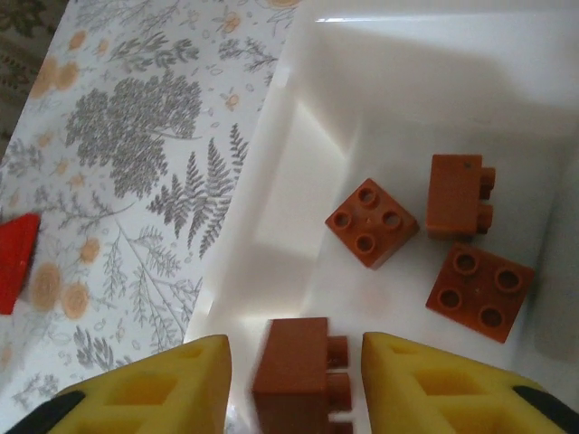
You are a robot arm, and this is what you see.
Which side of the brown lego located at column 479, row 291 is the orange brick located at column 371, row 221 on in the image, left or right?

left

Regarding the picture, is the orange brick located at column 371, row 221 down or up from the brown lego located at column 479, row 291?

up

